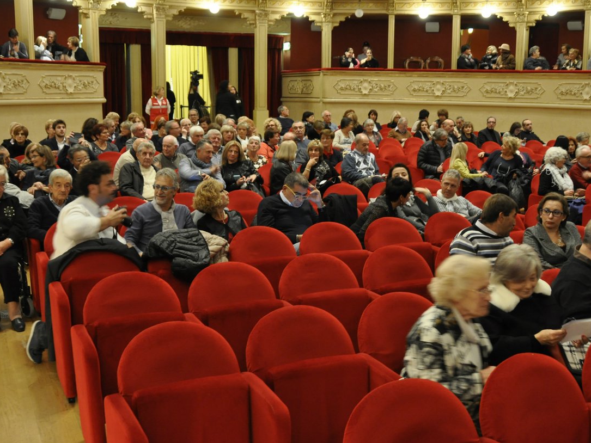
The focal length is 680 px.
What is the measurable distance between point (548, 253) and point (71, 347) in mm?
2786

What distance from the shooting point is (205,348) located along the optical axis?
2.71 m

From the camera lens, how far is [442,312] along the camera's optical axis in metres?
2.41

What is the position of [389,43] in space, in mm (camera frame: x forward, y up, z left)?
(17773, 4700, -2487)

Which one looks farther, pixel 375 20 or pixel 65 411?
pixel 375 20

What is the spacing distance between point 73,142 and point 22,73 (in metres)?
3.99

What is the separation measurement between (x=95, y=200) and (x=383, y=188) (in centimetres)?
330

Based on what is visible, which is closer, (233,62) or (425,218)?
(425,218)

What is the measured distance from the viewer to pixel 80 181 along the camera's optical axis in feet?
12.8

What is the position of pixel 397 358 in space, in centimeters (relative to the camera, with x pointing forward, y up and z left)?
(303, -62, -46)

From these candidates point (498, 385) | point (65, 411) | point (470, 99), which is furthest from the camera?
point (470, 99)

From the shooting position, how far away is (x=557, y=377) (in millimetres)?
2388

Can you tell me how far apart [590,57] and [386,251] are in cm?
1328

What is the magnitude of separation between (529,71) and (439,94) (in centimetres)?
215

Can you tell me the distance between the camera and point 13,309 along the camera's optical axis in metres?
4.88

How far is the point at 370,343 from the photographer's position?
119 inches

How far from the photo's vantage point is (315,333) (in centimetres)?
290

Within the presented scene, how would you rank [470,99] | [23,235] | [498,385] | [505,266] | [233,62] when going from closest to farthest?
[498,385], [505,266], [23,235], [470,99], [233,62]

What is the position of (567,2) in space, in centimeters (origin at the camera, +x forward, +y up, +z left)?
(1558, 509, -634)

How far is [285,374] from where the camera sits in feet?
8.76

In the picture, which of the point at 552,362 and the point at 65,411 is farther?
the point at 65,411

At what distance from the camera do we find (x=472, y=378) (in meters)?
2.43

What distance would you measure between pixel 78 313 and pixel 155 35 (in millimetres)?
13422
